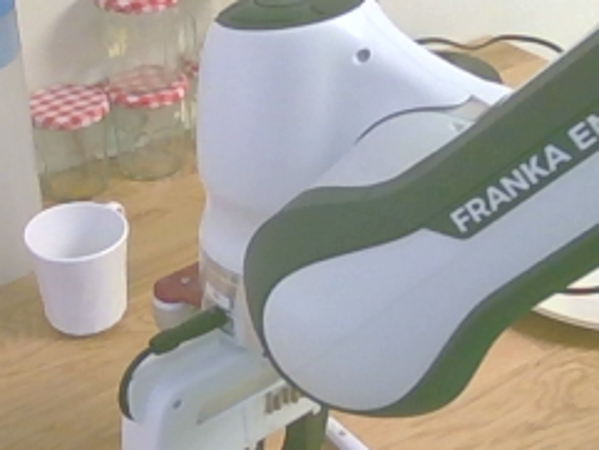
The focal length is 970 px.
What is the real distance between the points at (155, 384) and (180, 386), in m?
0.01
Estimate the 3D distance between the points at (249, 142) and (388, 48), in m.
0.07
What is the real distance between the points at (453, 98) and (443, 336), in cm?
12.4
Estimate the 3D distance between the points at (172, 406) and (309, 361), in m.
0.14
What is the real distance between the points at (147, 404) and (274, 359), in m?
0.07
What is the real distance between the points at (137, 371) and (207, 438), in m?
0.07
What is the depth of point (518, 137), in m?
0.30
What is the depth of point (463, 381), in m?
0.36
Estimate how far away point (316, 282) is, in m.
0.35
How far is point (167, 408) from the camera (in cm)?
49.5
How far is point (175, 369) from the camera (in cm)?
49.9
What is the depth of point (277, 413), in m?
0.56
